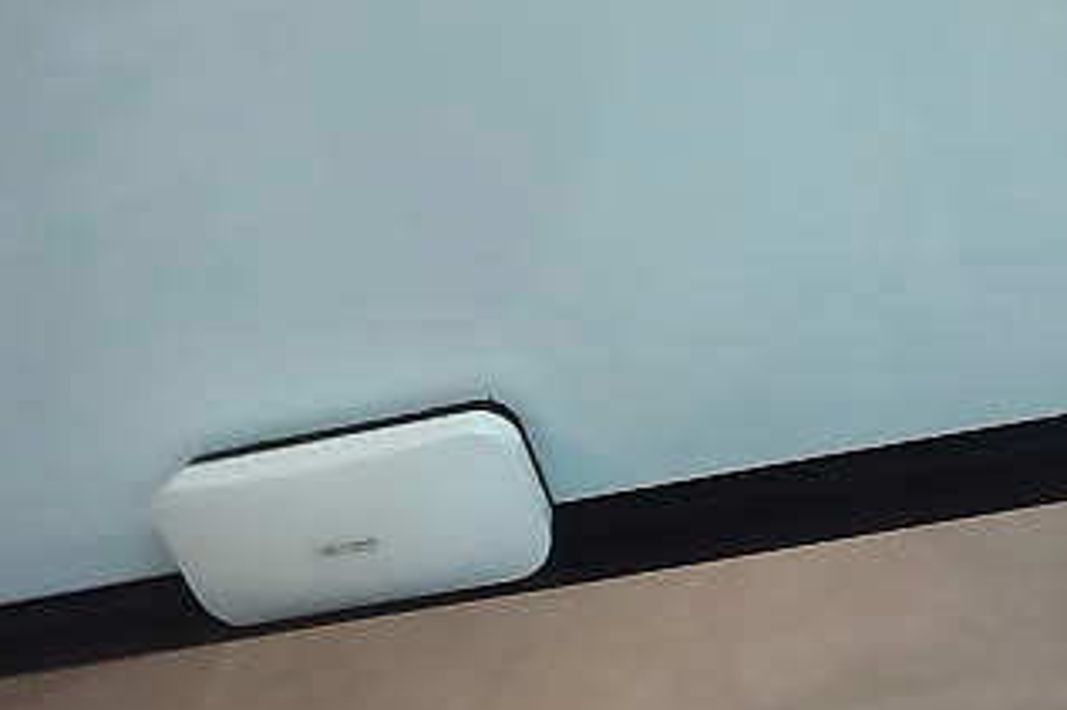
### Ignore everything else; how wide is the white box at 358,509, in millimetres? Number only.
62

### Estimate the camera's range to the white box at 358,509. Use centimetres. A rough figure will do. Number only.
50

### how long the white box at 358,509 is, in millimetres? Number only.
133

